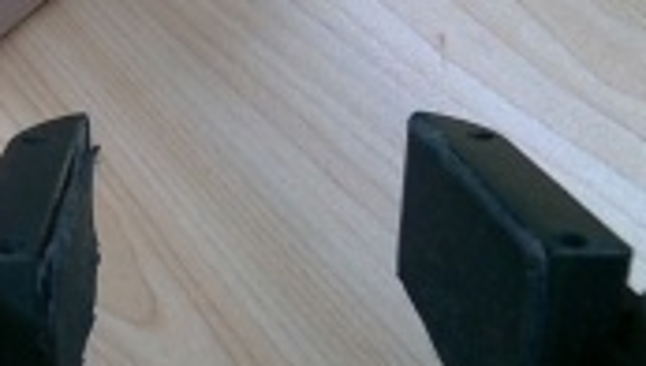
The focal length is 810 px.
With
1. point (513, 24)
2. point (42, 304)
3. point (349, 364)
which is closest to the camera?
point (42, 304)

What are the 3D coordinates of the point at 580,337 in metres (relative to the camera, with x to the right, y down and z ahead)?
(0.022, 0.014, 0.078)

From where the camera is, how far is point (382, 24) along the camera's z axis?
216 mm

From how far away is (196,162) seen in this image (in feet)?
0.66

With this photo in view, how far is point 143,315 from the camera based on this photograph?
0.19 m

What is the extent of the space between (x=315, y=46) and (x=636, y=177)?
8.3cm

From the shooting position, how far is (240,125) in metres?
0.20

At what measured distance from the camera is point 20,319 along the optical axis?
7.0 cm

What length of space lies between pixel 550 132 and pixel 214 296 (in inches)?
3.63

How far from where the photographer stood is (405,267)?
4.54 inches

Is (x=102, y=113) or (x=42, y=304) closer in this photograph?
(x=42, y=304)

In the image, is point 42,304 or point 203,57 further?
point 203,57

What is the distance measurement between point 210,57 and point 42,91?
0.146 ft

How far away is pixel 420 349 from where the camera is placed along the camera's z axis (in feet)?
0.64

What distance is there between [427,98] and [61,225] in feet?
0.47

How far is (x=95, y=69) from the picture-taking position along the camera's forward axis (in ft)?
0.67

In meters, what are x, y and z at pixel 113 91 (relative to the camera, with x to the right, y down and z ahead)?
(-0.054, -0.023, 0.203)

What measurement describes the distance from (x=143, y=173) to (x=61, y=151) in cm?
10.8

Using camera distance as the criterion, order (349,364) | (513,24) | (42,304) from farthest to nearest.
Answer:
(513,24) → (349,364) → (42,304)

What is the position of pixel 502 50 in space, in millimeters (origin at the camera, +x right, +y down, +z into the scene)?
(45, -34, 217)

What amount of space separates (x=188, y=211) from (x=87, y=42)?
5.3 centimetres

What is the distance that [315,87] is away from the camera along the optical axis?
20.9cm

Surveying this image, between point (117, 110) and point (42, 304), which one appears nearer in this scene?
point (42, 304)
